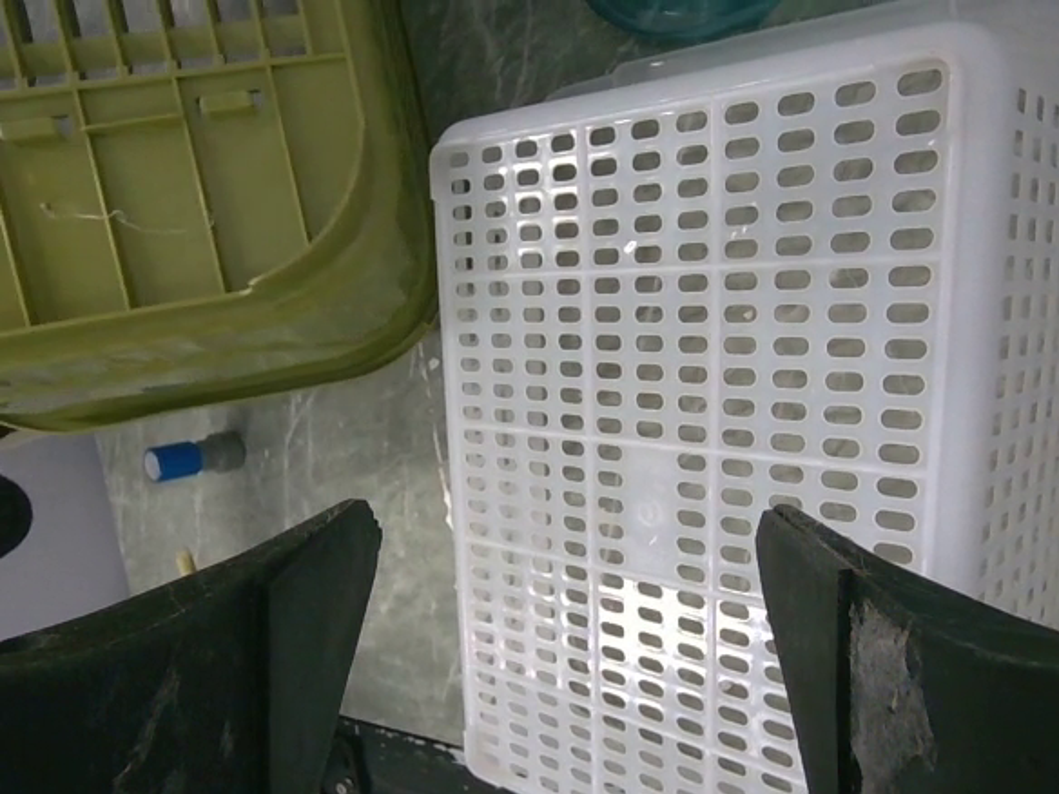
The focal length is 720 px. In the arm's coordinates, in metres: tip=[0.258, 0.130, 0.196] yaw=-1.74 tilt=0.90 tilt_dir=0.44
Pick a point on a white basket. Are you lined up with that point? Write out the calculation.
White basket: pixel (816, 267)
Spot straight below the gripper: (745, 444)
Offset right in the picture ≈ 0.019 m
Offset up in the picture ≈ 0.052 m
Picture right, in the arm's axes = (cos(yaw), sin(yaw)) = (cos(-1.74), sin(-1.74)) = (-0.168, -0.986)
Picture up, in the arm's axes = (-sin(yaw), cos(yaw)) = (0.986, -0.168)
Move = offset right × picture right + offset up × picture up = 0.019 × (-0.168, -0.986) + 0.052 × (0.986, -0.168) = (0.048, -0.027) m
New position = tip + move = (0.258, 0.130) + (0.048, -0.027) = (0.306, 0.103) m
Length of the move = √(0.048² + (-0.027)²) = 0.055 m
Lined up (within 0.02 m)? 0.055 ≥ 0.02, so no
